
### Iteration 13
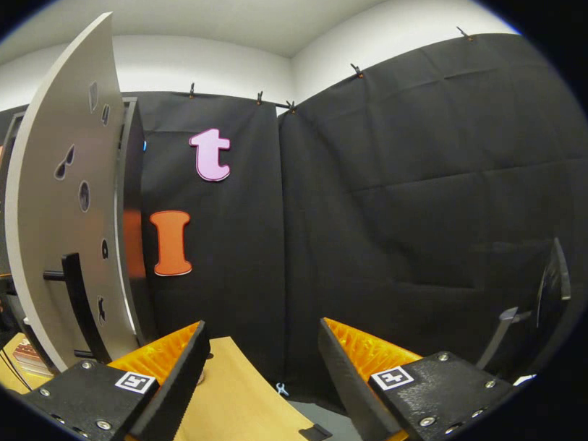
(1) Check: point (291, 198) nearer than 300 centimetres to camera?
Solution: Yes.
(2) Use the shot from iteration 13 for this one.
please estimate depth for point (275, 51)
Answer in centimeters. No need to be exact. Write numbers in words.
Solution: One hundred sixty-two centimetres.

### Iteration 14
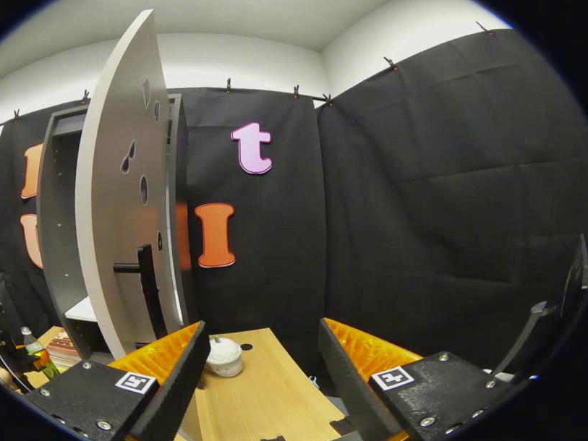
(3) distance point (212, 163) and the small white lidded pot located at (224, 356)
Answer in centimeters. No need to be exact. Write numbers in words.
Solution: Eighty-three centimetres.
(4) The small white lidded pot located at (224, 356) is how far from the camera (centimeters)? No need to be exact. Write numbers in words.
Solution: Fifty-three centimetres.
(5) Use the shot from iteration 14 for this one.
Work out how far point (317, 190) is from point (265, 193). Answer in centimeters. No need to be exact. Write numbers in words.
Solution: Twenty-eight centimetres.
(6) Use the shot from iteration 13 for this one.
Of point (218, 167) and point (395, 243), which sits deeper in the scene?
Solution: Point (218, 167).

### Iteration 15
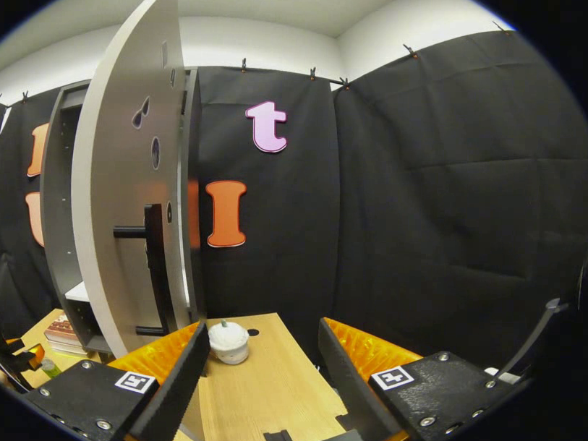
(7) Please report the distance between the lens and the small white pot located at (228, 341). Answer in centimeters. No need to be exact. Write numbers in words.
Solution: Fifty-four centimetres.
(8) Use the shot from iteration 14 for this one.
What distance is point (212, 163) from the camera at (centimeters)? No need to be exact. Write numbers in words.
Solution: Ninety-two centimetres.
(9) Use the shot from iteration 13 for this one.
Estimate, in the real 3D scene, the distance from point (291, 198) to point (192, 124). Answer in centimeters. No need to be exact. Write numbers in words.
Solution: Sixty-three centimetres.
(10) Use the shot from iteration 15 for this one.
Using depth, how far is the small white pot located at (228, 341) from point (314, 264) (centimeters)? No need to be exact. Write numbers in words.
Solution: Sixty-four centimetres.
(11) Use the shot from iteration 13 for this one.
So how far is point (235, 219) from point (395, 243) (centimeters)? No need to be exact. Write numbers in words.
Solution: Sixty-eight centimetres.
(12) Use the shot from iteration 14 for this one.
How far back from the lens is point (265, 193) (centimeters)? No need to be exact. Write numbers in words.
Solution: One hundred three centimetres.
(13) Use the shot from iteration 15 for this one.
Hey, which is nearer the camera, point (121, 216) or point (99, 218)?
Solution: Point (99, 218).
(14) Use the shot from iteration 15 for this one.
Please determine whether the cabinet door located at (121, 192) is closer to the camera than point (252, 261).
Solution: Yes.
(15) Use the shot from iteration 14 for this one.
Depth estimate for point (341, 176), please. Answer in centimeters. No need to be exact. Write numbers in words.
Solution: One hundred ten centimetres.
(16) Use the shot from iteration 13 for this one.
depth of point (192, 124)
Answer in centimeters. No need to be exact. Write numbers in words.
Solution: Ninety centimetres.
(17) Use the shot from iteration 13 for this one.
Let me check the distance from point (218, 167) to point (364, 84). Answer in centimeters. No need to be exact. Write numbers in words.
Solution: Seventy-seven centimetres.
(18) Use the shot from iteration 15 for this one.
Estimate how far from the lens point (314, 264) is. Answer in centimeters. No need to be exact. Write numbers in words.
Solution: One hundred ten centimetres.
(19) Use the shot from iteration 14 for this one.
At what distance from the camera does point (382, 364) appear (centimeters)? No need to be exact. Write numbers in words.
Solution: Nine centimetres.
